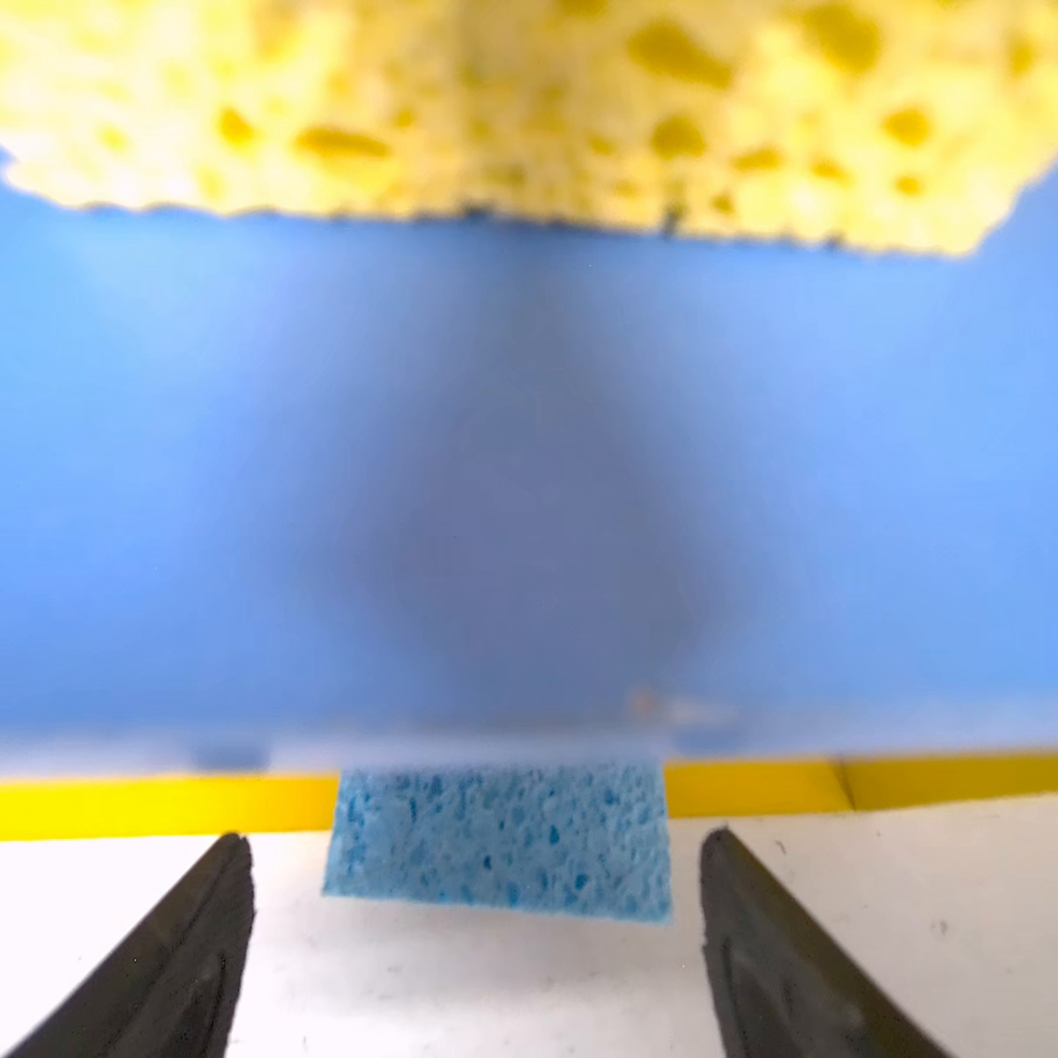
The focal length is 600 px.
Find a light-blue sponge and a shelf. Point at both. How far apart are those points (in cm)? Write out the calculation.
Light-blue sponge: pixel (500, 861), depth ≈ 13.0 cm
Shelf: pixel (1, 812), depth ≈ 14.8 cm
Difference in the image plane ≈ 12.4 cm
Depth difference = 14.8 − 13.0 = 1.8 cm
Total distance = √(difference in the image plane² + depth difference²) = √(12.4² + 1.8²) = 12.5 cm
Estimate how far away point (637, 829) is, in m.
0.13
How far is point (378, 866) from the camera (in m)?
0.13
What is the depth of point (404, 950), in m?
0.14
